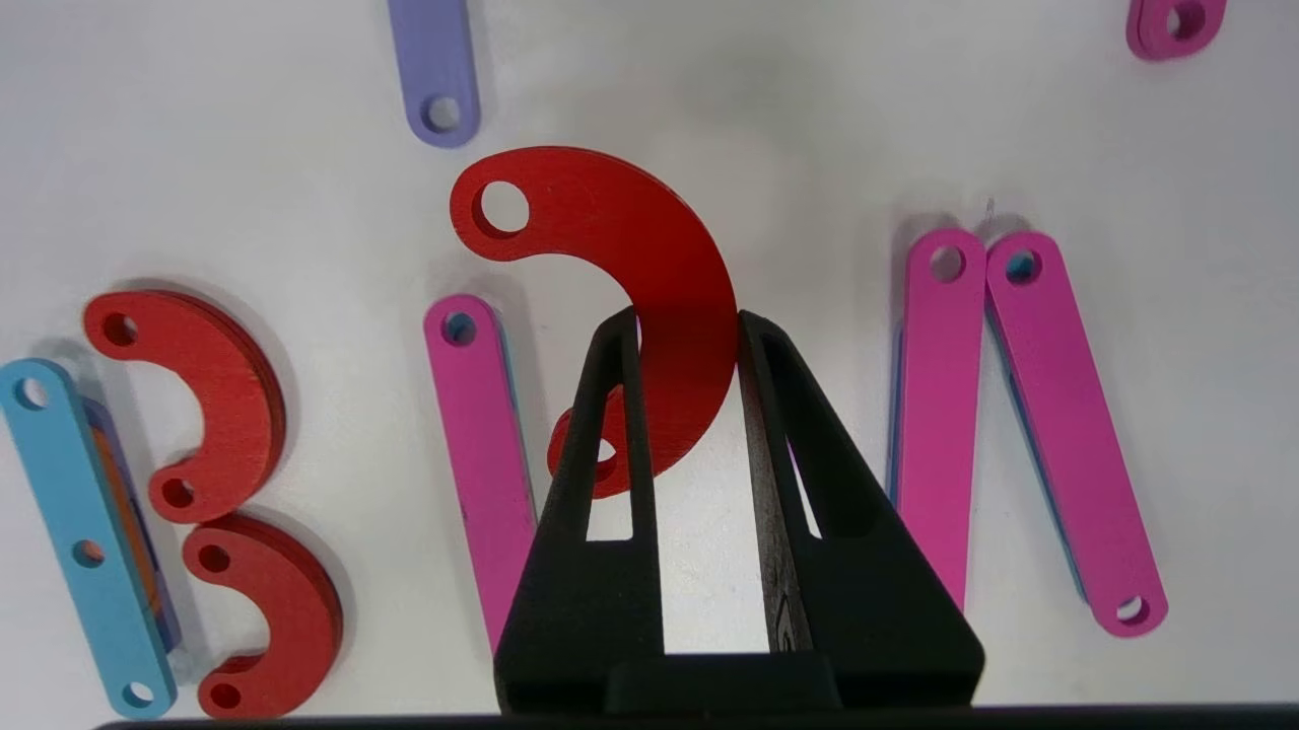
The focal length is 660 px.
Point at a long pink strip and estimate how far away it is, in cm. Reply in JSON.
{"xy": [945, 302], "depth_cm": 17.1}
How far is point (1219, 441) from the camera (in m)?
0.19
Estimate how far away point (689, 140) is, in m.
0.17
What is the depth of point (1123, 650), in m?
0.21
